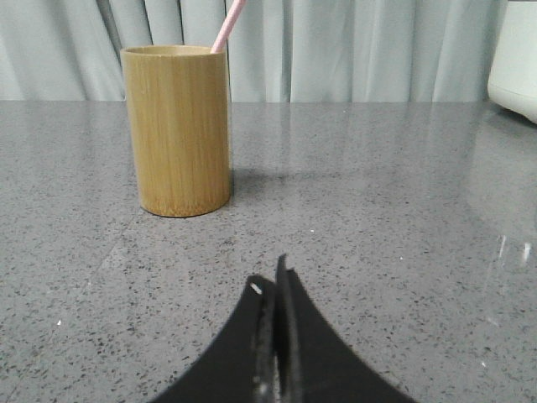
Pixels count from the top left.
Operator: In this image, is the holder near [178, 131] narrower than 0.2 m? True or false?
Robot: true
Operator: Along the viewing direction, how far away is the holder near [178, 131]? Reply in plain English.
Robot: From the viewpoint of this photo, the holder near [178, 131] is 31.6 cm away.
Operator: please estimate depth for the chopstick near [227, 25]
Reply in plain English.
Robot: Along the camera's viewing axis, the chopstick near [227, 25] is 32.4 cm out.
